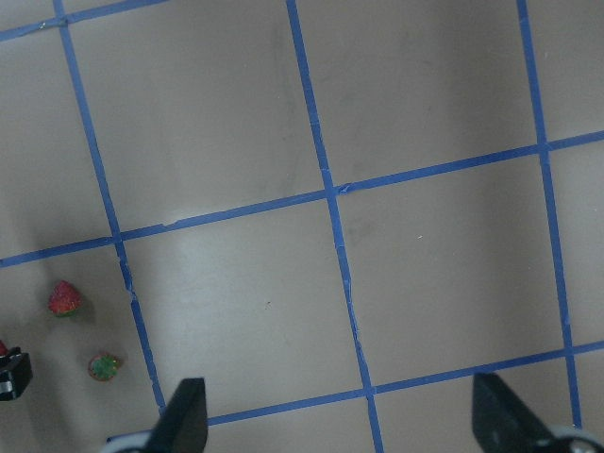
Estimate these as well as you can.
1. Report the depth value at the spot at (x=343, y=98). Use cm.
46.9 cm
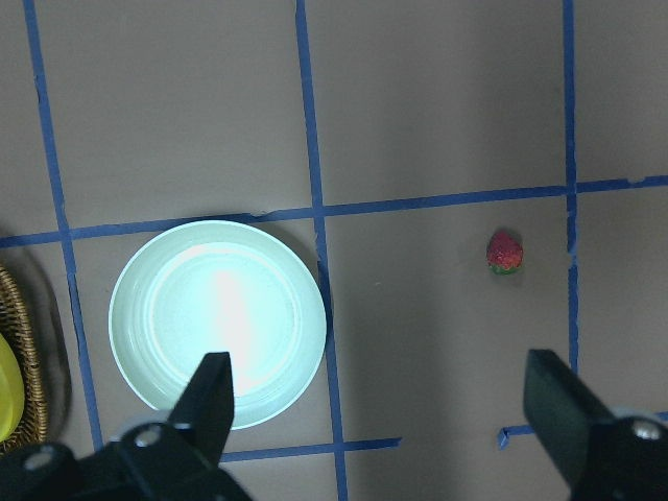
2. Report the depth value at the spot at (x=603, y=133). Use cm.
45.3 cm
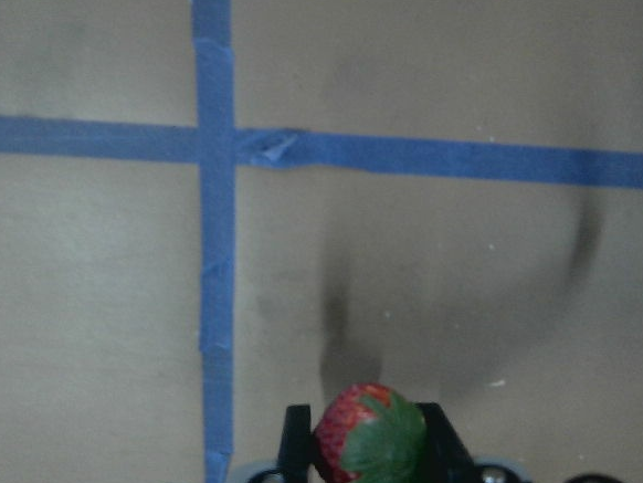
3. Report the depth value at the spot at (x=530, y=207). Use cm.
14.8 cm
